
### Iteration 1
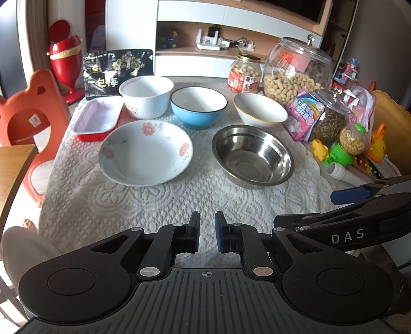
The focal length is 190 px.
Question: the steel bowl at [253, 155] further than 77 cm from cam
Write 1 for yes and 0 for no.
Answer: 0

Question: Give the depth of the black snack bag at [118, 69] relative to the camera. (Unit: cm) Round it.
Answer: 48 cm.

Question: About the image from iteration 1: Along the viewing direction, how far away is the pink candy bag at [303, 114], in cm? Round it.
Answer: 50 cm.

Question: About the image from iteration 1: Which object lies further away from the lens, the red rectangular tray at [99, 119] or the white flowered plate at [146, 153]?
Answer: The red rectangular tray.


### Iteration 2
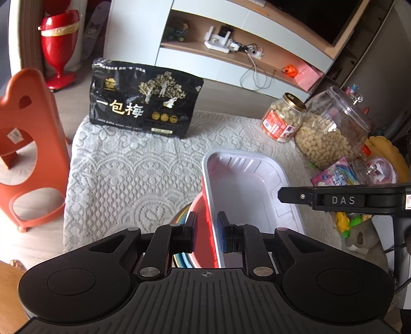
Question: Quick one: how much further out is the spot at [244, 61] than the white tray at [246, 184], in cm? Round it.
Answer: 137 cm.

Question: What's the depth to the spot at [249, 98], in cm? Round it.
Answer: 173 cm.

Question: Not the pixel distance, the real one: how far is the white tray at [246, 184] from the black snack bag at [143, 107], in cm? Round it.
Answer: 27 cm.

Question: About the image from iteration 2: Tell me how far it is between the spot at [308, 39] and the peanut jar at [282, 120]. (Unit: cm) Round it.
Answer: 174 cm.

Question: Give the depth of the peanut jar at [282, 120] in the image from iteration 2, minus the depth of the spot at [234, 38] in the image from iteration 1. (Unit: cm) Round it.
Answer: -120 cm.

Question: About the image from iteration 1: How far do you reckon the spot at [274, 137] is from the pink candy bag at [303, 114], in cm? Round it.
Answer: 18 cm.

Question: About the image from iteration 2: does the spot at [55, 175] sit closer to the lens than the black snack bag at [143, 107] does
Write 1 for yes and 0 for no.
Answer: 0

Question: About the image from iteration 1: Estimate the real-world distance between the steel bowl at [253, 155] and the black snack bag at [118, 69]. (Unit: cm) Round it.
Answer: 46 cm.

